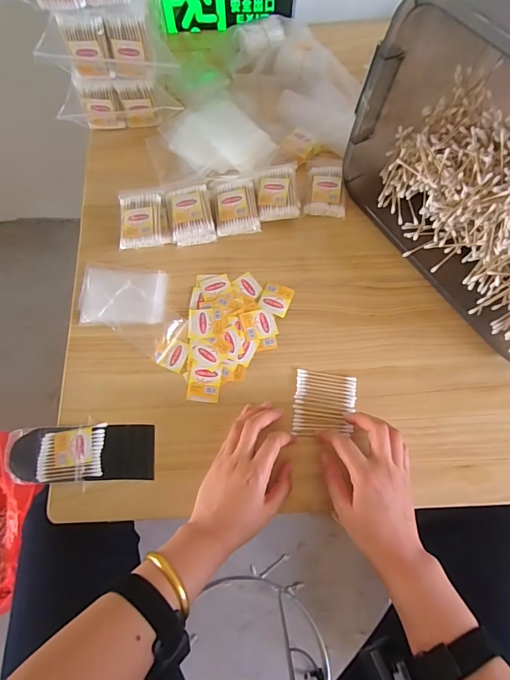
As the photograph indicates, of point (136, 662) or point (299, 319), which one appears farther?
point (299, 319)

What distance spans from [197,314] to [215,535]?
25.9 centimetres

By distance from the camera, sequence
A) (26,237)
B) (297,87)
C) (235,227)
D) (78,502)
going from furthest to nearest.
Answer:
1. (26,237)
2. (297,87)
3. (235,227)
4. (78,502)

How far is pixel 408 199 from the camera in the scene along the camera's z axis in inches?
20.44

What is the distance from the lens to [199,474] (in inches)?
17.39

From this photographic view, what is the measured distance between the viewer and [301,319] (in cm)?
49.7

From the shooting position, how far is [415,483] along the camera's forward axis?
1.416 ft

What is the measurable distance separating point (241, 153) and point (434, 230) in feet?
0.939

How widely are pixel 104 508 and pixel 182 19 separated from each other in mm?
752

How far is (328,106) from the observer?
1.932 feet

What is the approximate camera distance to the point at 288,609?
82.9 centimetres

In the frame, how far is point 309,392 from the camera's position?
18.51 inches

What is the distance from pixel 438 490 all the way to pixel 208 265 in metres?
0.392

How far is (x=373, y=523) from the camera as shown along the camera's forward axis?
14.52 inches

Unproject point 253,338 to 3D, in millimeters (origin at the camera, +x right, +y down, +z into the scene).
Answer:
(-2, -2, 489)

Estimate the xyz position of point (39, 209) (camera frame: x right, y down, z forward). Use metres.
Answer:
(-0.738, -0.446, 1.313)

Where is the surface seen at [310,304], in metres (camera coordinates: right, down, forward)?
(0.073, -0.046, 0.502)

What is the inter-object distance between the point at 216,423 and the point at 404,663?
0.279 meters

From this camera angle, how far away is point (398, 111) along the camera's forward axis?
1.718 ft

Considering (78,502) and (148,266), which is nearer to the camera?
(78,502)

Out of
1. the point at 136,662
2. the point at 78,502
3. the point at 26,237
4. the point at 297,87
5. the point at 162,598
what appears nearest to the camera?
the point at 136,662

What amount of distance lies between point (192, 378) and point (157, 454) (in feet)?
0.321

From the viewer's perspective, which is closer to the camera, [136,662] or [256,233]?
[136,662]
